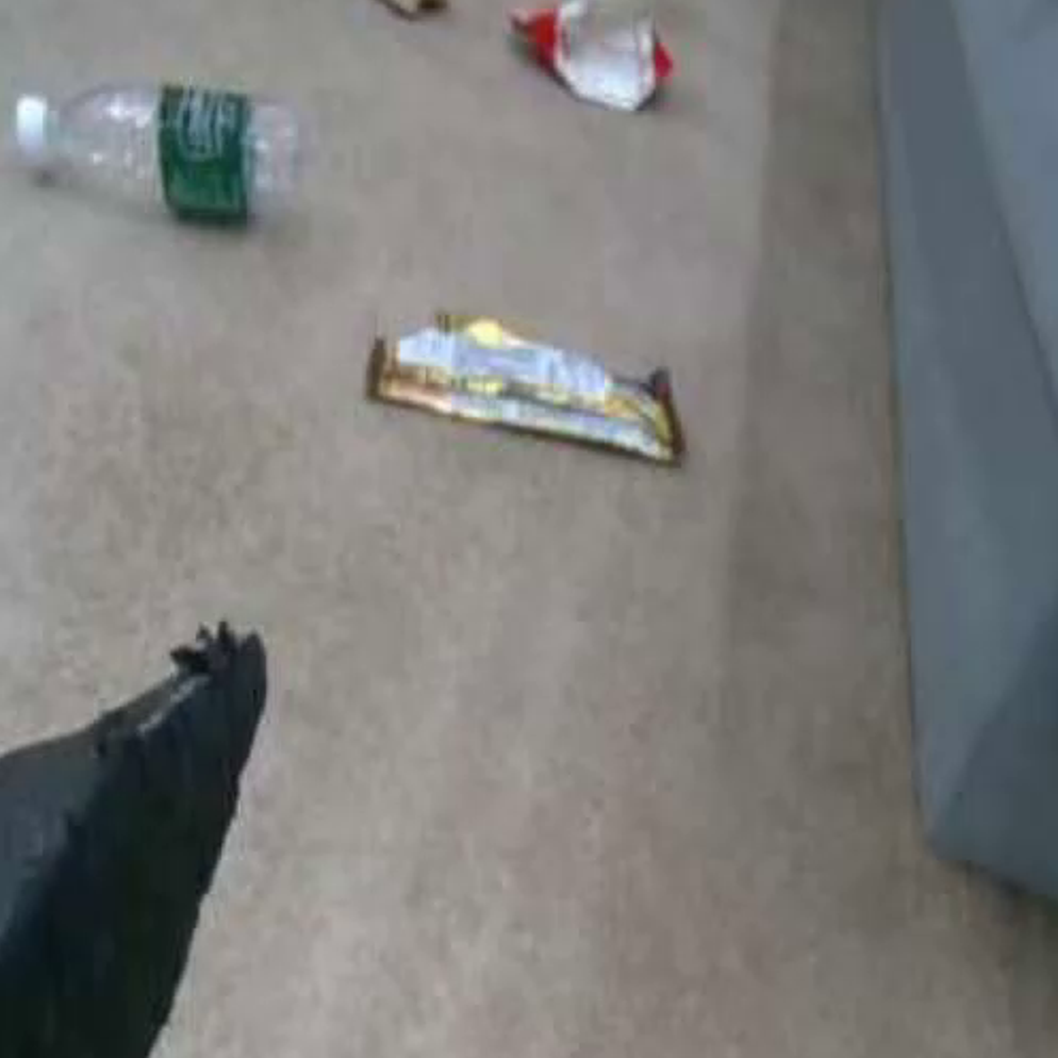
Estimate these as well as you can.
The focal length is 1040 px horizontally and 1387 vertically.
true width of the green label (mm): 56
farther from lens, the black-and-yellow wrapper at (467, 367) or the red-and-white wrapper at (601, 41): red-and-white wrapper
